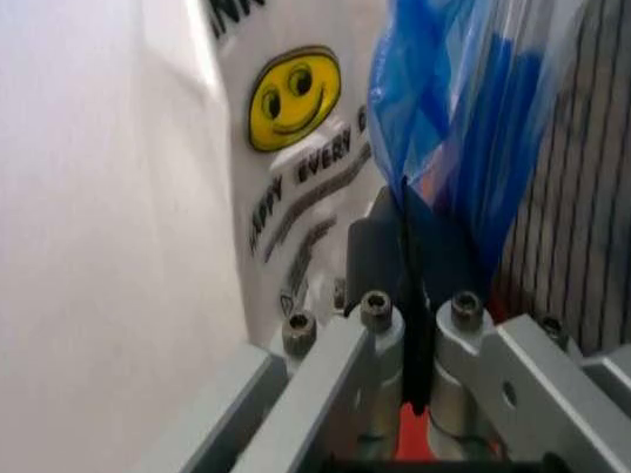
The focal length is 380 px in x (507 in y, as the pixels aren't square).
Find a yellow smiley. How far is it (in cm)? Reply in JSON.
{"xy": [297, 88], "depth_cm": 36.6}
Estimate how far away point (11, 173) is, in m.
0.237
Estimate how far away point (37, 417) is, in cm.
26.1
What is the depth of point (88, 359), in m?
0.279
